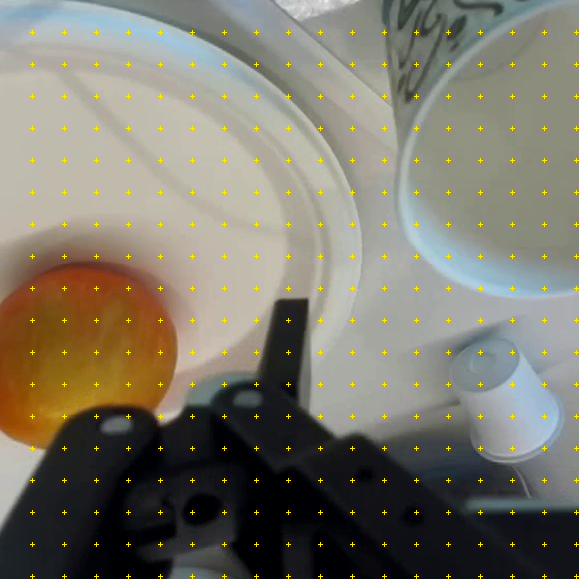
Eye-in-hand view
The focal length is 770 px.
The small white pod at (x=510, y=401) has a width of 4cm.
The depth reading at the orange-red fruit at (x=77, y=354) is 29cm.
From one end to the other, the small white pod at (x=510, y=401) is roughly 6cm.
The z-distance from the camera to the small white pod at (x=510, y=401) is 37cm.
